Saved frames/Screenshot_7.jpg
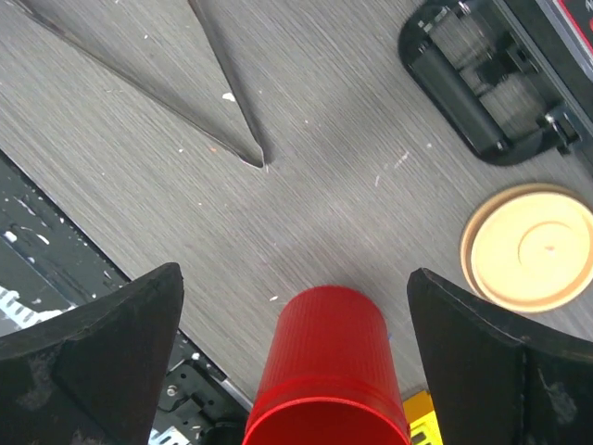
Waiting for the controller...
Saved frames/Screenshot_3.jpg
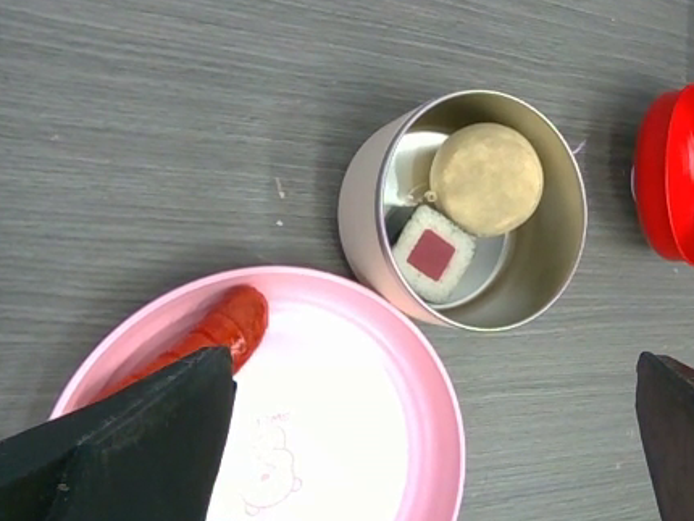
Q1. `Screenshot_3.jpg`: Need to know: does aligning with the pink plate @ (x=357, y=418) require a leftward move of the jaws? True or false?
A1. True.

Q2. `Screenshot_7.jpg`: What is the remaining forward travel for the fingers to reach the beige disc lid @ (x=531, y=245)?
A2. 0.120 m.

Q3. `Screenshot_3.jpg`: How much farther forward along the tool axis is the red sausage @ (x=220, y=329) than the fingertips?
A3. 0.097 m.

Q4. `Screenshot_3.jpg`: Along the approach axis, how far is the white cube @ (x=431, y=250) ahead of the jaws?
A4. 0.156 m.

